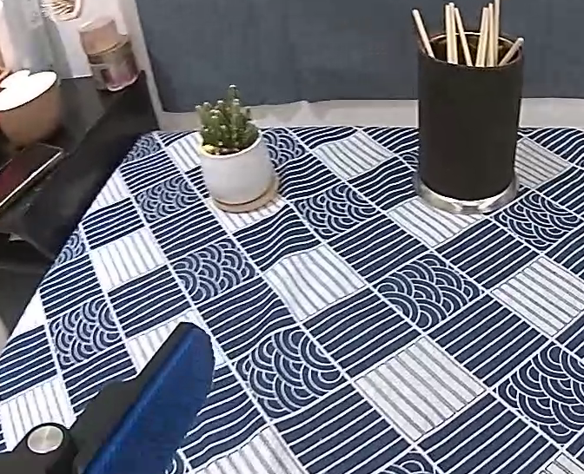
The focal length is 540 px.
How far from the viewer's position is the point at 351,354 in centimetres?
43.1

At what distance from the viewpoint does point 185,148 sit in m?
0.718

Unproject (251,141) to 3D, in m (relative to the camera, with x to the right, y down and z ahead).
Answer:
(-0.045, -0.100, 0.568)

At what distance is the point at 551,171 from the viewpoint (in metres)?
0.564

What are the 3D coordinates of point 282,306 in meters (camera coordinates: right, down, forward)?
(-0.009, 0.062, 0.480)

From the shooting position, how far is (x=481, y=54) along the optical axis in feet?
1.643

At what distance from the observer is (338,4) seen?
0.650m

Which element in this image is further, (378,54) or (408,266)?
(378,54)

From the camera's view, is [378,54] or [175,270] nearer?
[175,270]

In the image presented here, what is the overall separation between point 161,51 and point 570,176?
0.595 metres

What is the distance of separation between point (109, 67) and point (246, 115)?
0.297 metres

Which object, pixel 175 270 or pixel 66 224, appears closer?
pixel 175 270

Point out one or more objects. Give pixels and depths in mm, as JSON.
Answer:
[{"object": "small potted plant", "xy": [235, 154], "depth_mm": 549}, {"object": "black cylindrical holder", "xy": [469, 128], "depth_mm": 478}]

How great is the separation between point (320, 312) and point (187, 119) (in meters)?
0.471

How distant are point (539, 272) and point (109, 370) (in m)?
0.402

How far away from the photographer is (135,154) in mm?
729

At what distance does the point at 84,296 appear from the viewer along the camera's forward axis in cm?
53.2

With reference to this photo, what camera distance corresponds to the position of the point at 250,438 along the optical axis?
38.5cm
